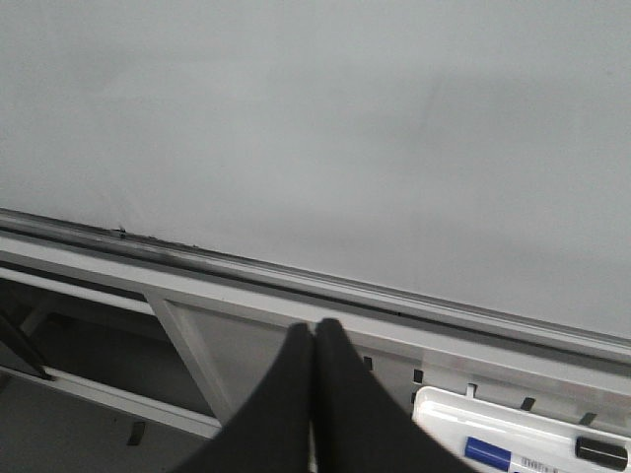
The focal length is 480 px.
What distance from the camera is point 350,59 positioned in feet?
0.631

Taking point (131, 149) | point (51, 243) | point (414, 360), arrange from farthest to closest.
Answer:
point (51, 243) → point (414, 360) → point (131, 149)

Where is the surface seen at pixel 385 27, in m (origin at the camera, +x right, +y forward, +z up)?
(0.025, 0.179, 0.073)

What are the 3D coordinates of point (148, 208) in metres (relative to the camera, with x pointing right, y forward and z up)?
(-0.111, 0.314, 0.012)

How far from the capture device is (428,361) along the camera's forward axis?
335 mm

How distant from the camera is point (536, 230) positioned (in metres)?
0.225

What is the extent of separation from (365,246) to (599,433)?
230mm

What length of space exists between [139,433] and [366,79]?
113.9cm

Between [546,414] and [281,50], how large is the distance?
12.63 inches

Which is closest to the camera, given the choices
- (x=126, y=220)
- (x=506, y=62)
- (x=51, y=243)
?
(x=506, y=62)

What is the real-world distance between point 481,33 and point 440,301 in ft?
0.533

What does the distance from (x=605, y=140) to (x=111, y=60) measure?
218 mm

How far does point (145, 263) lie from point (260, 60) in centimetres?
21.8

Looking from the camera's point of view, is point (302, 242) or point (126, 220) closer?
point (302, 242)

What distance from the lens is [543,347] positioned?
1.015 ft

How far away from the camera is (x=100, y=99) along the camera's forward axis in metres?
0.254

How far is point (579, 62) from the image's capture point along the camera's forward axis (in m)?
0.167

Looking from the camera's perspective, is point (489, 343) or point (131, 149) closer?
point (131, 149)

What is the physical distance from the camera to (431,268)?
0.268 metres

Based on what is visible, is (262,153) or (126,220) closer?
(262,153)

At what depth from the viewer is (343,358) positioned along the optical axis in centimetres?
9.3

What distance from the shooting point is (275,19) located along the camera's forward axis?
19.0cm

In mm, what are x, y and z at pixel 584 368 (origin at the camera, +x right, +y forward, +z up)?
(163, 300, -87)
